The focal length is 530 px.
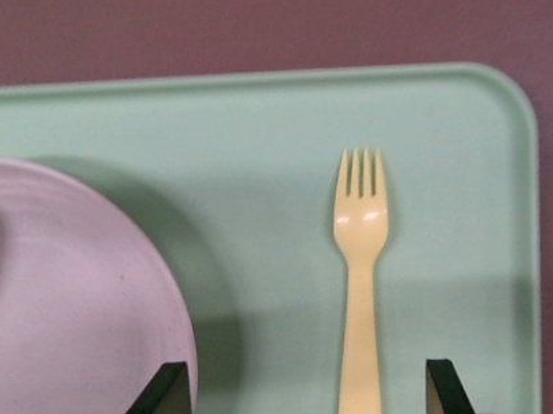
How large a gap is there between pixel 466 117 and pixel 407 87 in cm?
3.2

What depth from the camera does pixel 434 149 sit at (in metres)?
0.248

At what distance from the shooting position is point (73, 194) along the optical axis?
0.264 metres

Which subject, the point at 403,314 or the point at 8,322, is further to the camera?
the point at 8,322

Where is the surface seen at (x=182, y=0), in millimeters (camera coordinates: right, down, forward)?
(-47, -104, 267)

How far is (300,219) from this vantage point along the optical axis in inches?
10.37

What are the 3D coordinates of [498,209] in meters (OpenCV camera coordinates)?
(0.109, 0.001, 0.246)

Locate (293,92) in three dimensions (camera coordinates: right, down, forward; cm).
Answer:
(0.9, -5.7, 25.8)

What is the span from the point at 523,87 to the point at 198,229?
0.177 metres

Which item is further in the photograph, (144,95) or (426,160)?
(144,95)

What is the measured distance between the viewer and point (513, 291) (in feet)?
0.816

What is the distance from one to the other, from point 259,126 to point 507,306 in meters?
0.152

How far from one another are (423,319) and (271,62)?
0.491 feet

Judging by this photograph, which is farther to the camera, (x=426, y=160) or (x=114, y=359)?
(x=114, y=359)

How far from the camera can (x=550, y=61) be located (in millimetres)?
238

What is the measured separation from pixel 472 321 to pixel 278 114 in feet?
0.464

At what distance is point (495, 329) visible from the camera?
252mm

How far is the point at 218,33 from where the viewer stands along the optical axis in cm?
26.5

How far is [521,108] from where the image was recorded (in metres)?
0.234

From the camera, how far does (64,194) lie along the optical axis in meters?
0.269

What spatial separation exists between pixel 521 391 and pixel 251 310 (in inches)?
5.55
